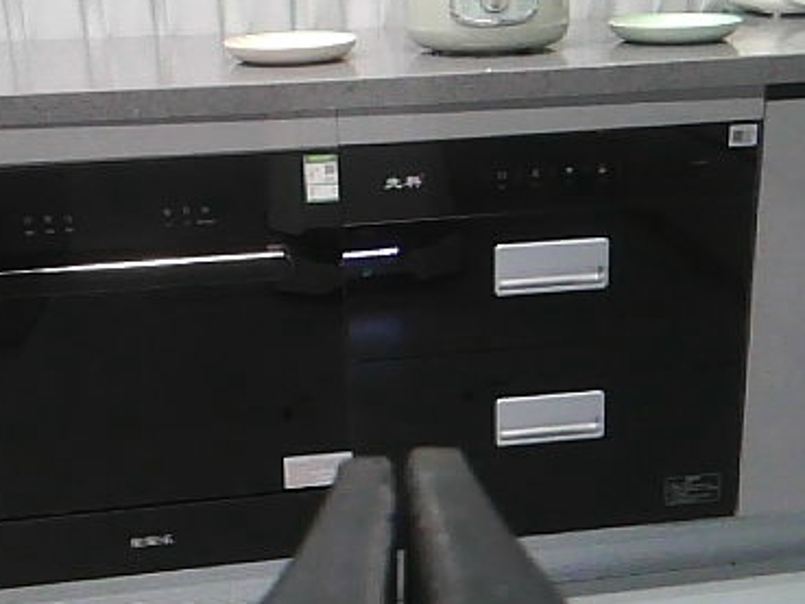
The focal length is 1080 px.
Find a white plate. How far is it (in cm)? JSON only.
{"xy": [293, 49], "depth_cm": 149.8}
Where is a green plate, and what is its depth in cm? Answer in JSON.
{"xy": [677, 27], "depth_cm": 157.5}
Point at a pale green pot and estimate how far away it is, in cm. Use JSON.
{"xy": [481, 7], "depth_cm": 149.7}
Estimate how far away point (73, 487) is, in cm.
152.3
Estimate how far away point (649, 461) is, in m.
1.647
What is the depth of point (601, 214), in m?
1.510
